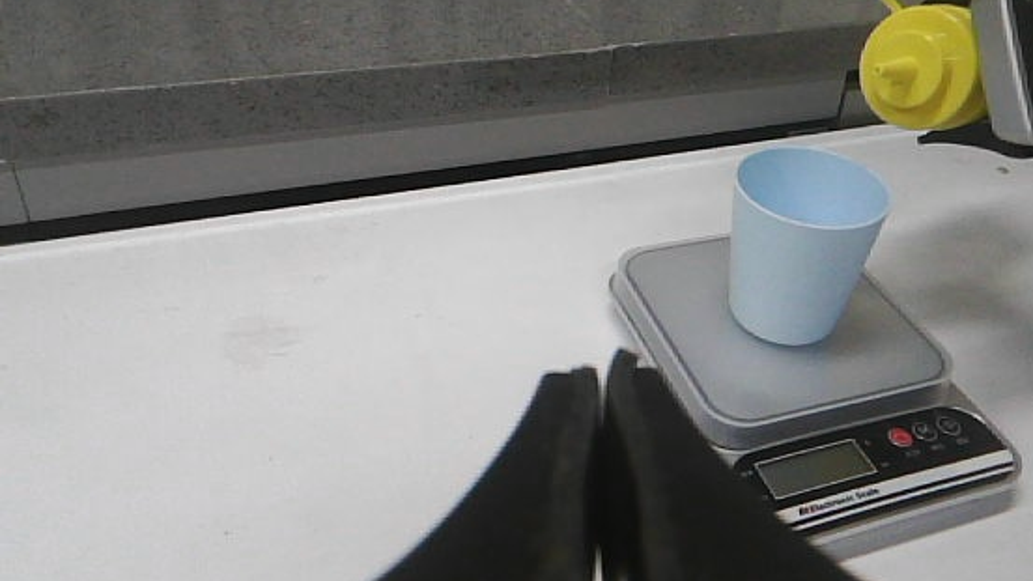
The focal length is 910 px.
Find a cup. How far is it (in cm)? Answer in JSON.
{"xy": [811, 208], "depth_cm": 48.1}
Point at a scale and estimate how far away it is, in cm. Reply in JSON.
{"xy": [849, 428], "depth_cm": 44.9}
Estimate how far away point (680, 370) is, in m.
0.455
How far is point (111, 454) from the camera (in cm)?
43.1
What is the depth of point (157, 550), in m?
0.390
